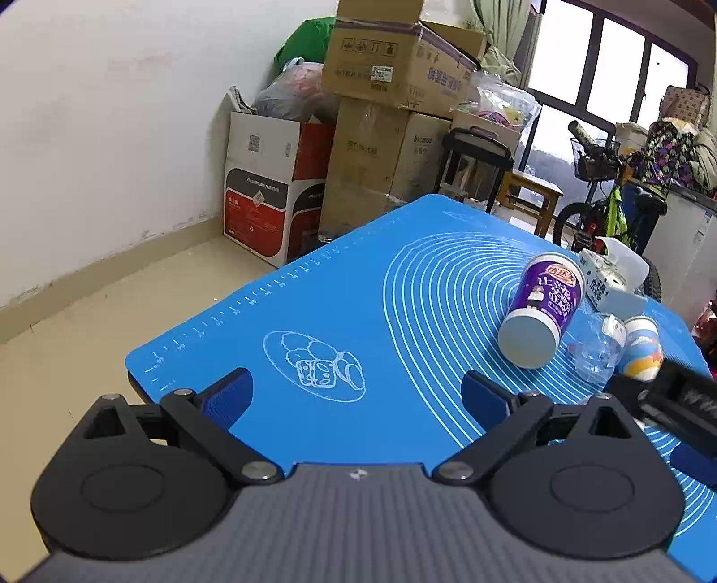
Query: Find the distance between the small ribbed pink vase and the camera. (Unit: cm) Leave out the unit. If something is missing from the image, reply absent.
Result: absent
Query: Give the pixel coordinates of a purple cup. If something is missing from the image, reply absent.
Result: (542, 310)
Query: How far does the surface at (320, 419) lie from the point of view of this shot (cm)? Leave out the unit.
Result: 19.1
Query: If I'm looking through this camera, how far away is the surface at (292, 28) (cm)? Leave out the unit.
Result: 96.1
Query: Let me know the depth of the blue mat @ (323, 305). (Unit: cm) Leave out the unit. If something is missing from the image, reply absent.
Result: 28.6
